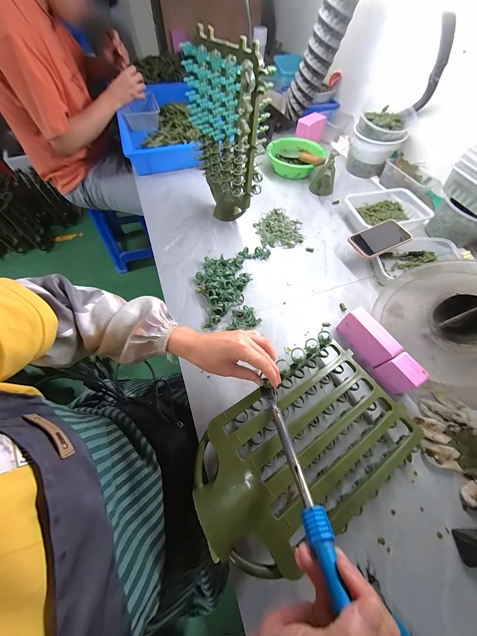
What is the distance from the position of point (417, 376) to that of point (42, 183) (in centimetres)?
233.2

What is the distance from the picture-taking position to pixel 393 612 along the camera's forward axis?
0.898 ft

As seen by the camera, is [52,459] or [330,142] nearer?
[52,459]

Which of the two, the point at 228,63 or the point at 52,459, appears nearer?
the point at 52,459

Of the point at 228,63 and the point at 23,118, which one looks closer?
the point at 228,63

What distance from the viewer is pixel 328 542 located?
19.8 cm

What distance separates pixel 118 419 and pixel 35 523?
21.6 centimetres

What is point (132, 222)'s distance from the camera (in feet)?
5.358

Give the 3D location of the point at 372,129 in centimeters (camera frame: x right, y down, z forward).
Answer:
(41.6, -58.5, 66.7)

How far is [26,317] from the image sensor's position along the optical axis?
237 mm

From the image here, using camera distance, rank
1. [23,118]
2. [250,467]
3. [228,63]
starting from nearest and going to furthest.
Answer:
[250,467]
[228,63]
[23,118]

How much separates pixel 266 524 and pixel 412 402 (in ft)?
1.108

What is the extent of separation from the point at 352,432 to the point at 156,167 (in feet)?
3.152

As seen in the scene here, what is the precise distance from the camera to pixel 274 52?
43.02 inches

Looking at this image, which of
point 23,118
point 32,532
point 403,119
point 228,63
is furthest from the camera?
point 23,118

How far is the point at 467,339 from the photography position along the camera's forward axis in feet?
1.453

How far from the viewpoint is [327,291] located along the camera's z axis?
533 millimetres

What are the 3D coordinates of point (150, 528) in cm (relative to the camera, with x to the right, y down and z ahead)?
(-11.7, 28.0, 28.7)

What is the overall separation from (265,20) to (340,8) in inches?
25.49

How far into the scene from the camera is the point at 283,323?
0.484 m

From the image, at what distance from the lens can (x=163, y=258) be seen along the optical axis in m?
0.571

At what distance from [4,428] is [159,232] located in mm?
553

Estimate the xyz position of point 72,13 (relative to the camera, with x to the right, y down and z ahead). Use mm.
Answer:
(-580, -1060, 749)
